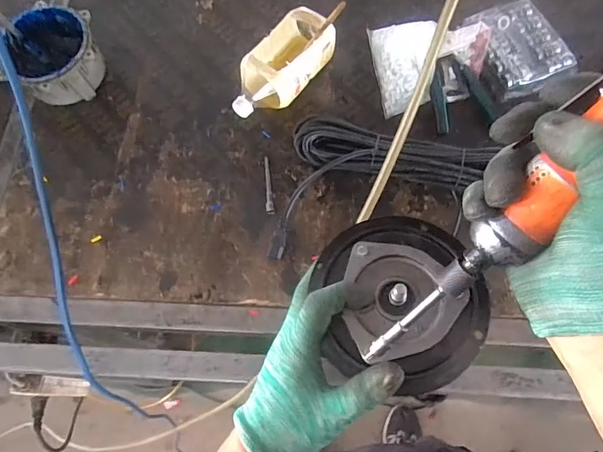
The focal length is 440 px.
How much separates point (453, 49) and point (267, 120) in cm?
34.1

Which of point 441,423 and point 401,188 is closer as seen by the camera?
point 401,188

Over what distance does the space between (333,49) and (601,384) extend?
0.643 metres

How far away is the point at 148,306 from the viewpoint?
0.627m

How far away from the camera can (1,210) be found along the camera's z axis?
0.692 m

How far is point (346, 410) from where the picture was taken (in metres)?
0.317

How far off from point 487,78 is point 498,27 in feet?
0.372

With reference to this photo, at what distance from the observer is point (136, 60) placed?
79.7 centimetres

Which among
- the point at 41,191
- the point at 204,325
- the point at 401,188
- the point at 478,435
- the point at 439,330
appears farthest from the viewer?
the point at 478,435

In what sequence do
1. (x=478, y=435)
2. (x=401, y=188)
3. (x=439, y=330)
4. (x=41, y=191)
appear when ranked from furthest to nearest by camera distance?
(x=478, y=435) > (x=401, y=188) > (x=41, y=191) > (x=439, y=330)

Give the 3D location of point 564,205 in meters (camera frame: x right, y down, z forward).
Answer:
(0.140, -0.011, 0.230)

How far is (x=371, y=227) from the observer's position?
0.381m

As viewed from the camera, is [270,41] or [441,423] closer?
[270,41]

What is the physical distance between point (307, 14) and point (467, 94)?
30.0cm

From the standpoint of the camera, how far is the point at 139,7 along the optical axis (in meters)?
0.846

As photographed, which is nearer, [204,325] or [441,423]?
[204,325]

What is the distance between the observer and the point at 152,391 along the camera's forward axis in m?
1.308

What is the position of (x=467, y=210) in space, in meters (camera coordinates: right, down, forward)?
(0.096, -0.009, 0.251)

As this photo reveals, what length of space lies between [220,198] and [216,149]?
9.1cm

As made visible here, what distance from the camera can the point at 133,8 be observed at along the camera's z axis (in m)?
0.843

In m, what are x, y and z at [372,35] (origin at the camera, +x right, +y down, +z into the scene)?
(0.128, -0.342, 0.781)

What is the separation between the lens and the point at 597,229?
0.684 ft
